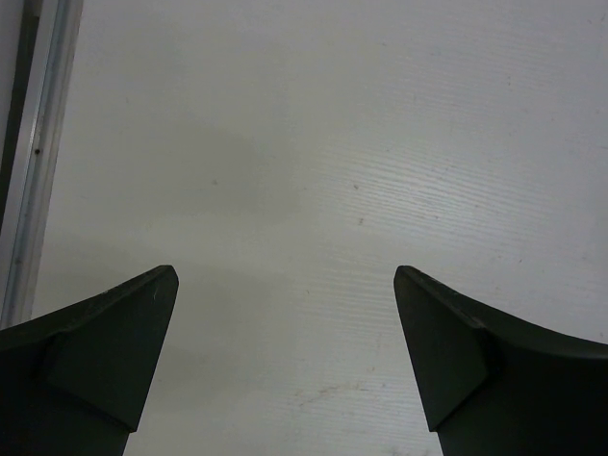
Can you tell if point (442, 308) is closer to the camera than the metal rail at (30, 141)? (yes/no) Yes
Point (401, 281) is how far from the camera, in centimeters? 14.1 cm
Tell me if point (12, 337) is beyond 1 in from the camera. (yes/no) Yes
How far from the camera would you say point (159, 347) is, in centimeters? 13.5 cm
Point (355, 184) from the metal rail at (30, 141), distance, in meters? 0.232 m
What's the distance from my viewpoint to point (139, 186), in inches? 9.5 in
